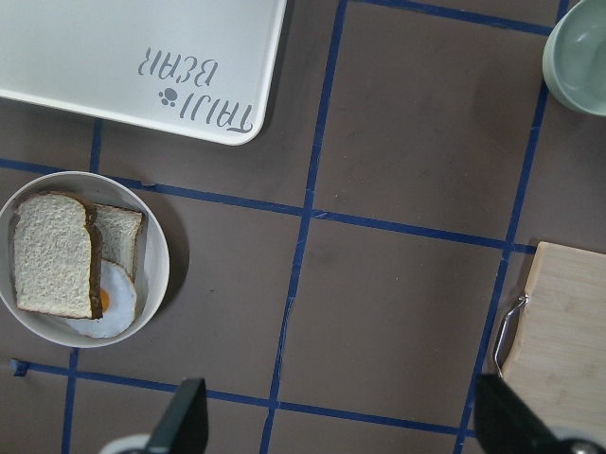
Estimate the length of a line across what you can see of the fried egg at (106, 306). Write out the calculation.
Physical span ≈ 8.5 cm
Edges: (89, 335), (127, 275)
Span in the image = √((127 - 89)² + (335 - 275)²) = 71 px
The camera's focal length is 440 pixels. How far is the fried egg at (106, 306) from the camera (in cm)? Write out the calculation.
Distance = focal length · physical span / span in the image = 440 · 8.5 / 71 = 52.7 cm
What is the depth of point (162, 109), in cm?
48.8
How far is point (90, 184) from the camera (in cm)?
49.1
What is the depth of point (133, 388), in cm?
53.8
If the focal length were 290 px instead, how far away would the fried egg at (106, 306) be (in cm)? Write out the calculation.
Distance = focal length · physical span / span in the image = 290 · 8.5 / 71 = 34.7 cm
